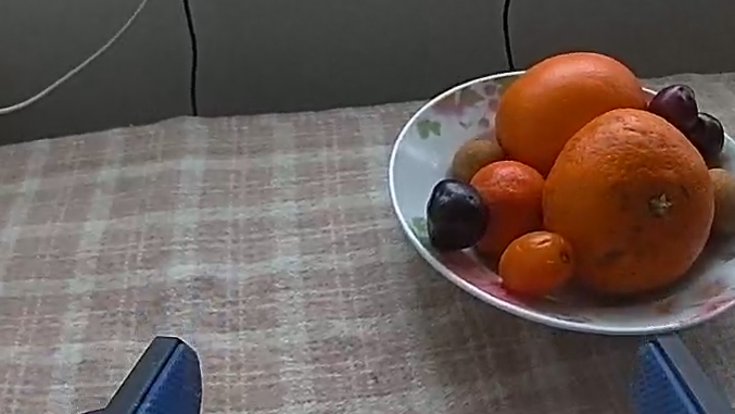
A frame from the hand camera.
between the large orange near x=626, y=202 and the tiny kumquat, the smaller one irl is the tiny kumquat.
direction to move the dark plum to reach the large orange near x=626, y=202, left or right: right
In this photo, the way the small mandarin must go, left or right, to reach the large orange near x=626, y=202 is right.
